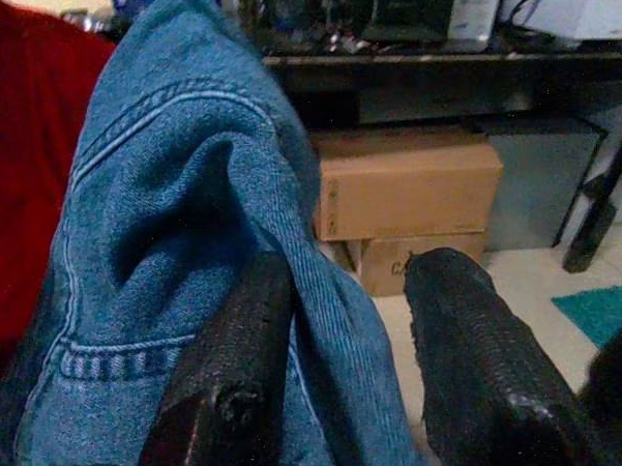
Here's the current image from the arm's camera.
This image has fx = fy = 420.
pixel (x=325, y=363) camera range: 9 centimeters.
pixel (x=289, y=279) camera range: 9 centimeters.
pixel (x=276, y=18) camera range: 91 centimeters.
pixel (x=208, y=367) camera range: 6 centimeters.
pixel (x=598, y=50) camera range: 84 centimeters.
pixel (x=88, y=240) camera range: 12 centimeters.
